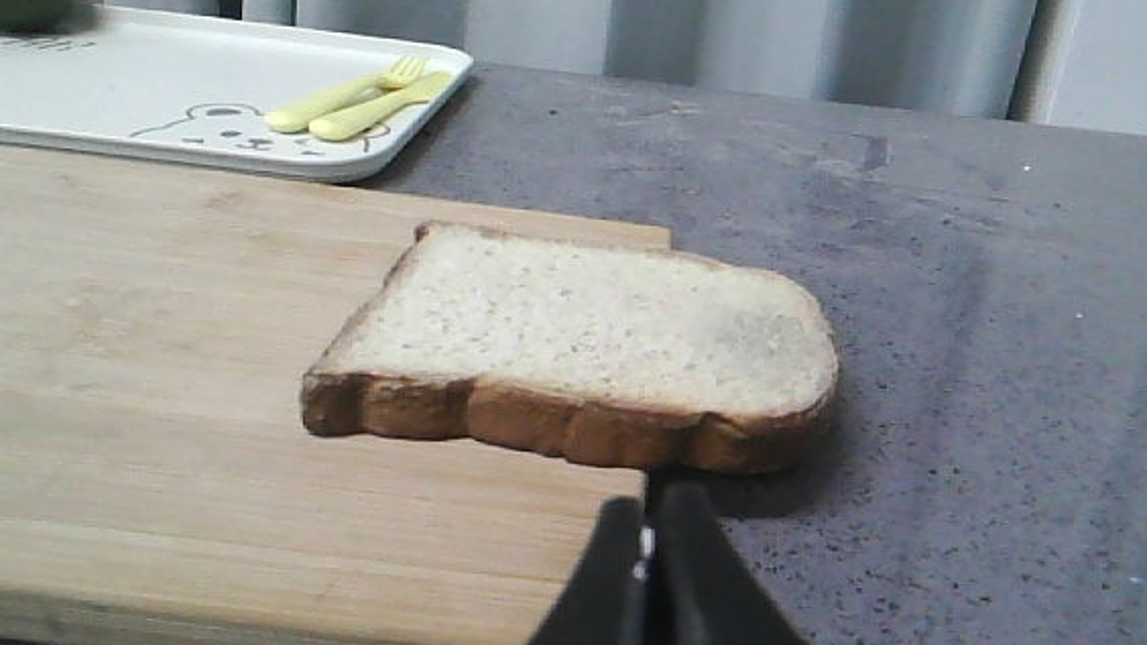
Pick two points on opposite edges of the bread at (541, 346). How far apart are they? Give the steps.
Real span ≈ 13.6 cm
Endpoints: (347, 325), (838, 380)
Apparent span = √((838 - 347)² + (380 - 325)²) = 494 px
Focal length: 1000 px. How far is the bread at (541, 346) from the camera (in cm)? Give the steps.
Depth = focal length · real span / apparent span = 1000 · 13.6 / 494 = 27.5 cm
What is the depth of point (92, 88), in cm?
54.1
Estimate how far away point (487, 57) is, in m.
0.77
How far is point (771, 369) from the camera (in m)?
0.28
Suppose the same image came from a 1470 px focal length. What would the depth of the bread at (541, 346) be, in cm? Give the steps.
Depth = focal length · real span / apparent span = 1470 · 13.6 / 494 = 40.5 cm
